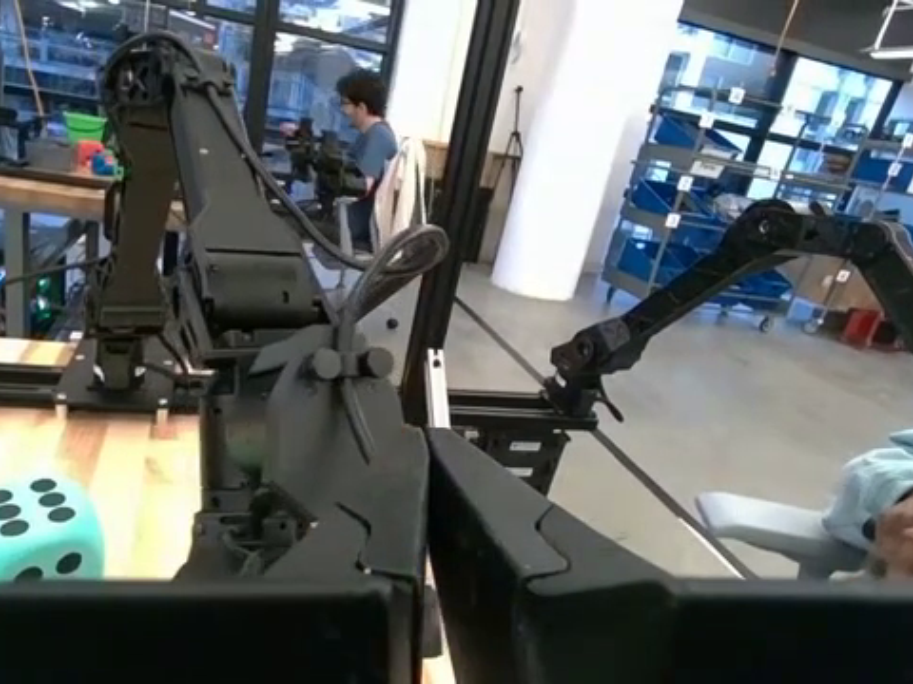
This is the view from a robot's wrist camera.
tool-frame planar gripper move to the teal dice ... left: 24.1cm / down: 19.1cm
